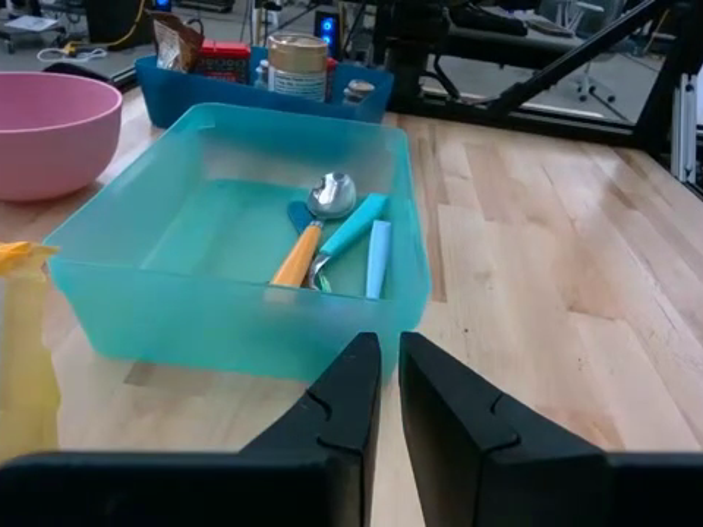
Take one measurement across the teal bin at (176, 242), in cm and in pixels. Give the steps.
Physical size ≈ 18.3 cm
Opposite edges: (69, 219), (427, 263)
Apparent size = √((427 - 69)² + (263 - 219)²) = 361 px
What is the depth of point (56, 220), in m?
0.358
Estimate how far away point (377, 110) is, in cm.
55.3
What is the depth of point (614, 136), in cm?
68.2
